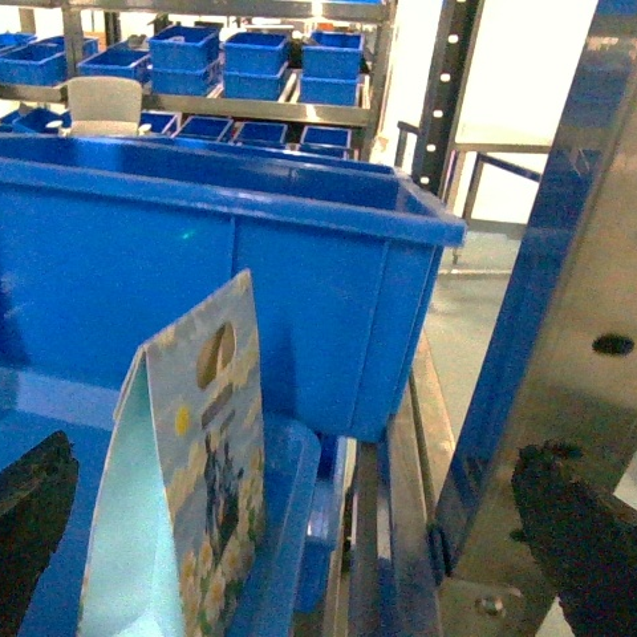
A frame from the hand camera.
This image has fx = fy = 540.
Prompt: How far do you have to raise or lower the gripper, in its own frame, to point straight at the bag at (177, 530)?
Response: Down by 9.3 centimetres

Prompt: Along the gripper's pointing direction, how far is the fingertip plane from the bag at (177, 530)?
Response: 5.7 centimetres

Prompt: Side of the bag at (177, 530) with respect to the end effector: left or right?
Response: Left

